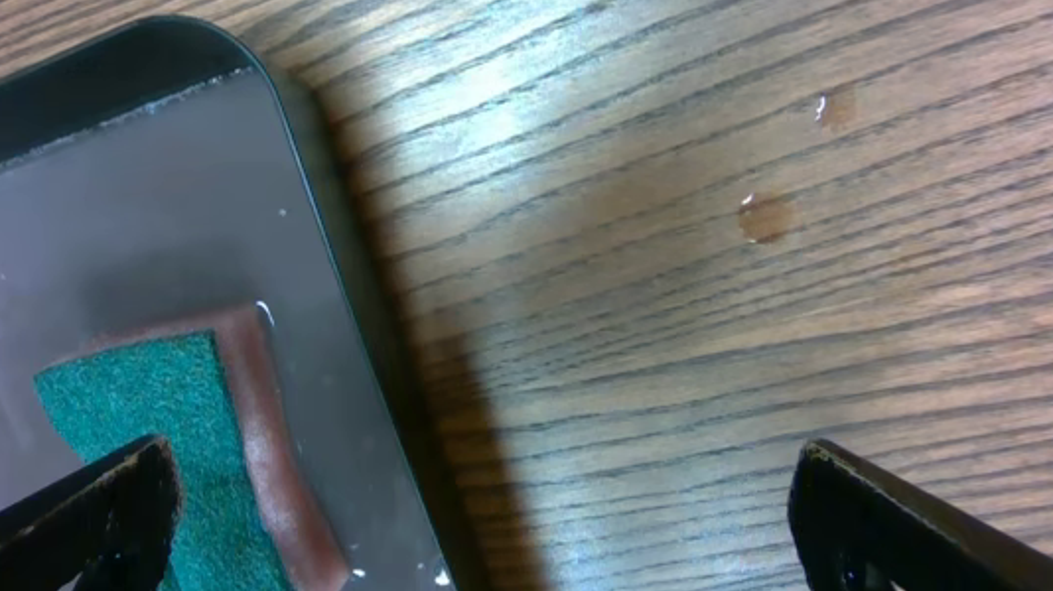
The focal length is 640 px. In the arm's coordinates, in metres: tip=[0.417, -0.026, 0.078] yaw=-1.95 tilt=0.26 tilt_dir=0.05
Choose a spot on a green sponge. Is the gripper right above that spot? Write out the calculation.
Green sponge: pixel (154, 418)
Going straight down, the gripper lands at: (516, 307)
Gap right in the image ≈ -0.090 m
Gap up in the image ≈ -0.024 m
Image right, in the arm's axes = (cos(yaw), sin(yaw)) = (cos(-1.95), sin(-1.95)) = (-0.370, -0.929)
Image up, in the arm's axes = (-sin(yaw), cos(yaw)) = (0.929, -0.370)
Move = gap right × image right + gap up × image up = -0.090 × (-0.370, -0.929) + (-0.024) × (0.929, -0.370) = (0.011, 0.092) m
Target = tip + move = (0.417, -0.026) + (0.011, 0.092) = (0.428, 0.066) m
Distance to move = √(0.011² + 0.092²) = 0.093 m
Lined up (within 0.02 m)? 0.093 ≥ 0.02, so no
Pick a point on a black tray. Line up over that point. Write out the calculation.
Black tray: pixel (95, 203)
Going straight down, the gripper lands at: (516, 307)
Gap right in the image ≈ -0.123 m
Gap up in the image ≈ 0.026 m
Image right, in the arm's axes = (cos(yaw), sin(yaw)) = (cos(-1.95), sin(-1.95)) = (-0.370, -0.929)
Image up, in the arm's axes = (-sin(yaw), cos(yaw)) = (0.929, -0.370)
Move = gap right × image right + gap up × image up = -0.123 × (-0.370, -0.929) + 0.026 × (0.929, -0.370) = (0.070, 0.105) m
Target = tip + move = (0.417, -0.026) + (0.070, 0.105) = (0.487, 0.079) m
Distance to move = √(0.070² + 0.105²) = 0.126 m
Lined up before moving (within 0.02 m)? 0.126 ≥ 0.02, so no
